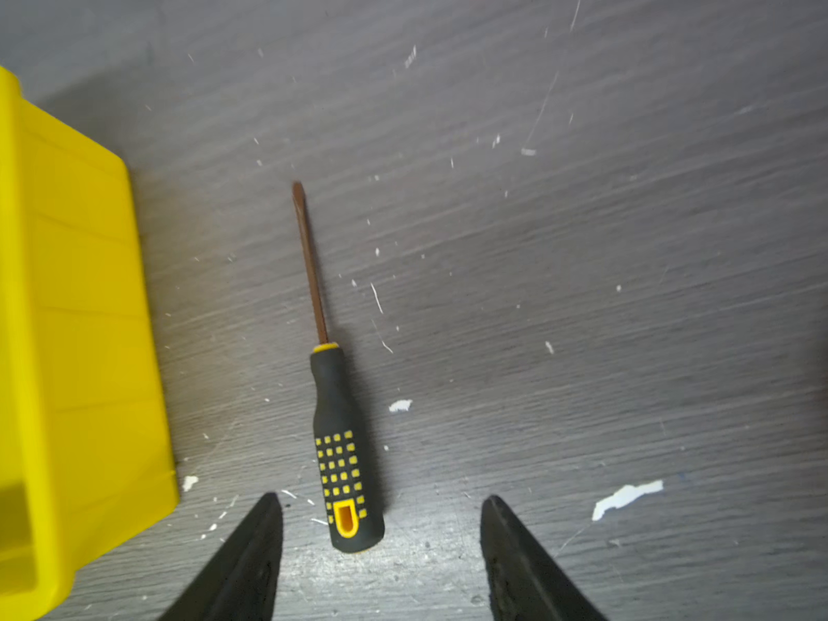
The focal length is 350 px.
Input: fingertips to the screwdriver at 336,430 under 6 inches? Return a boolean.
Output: True
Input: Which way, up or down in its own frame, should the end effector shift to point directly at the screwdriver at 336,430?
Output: Down
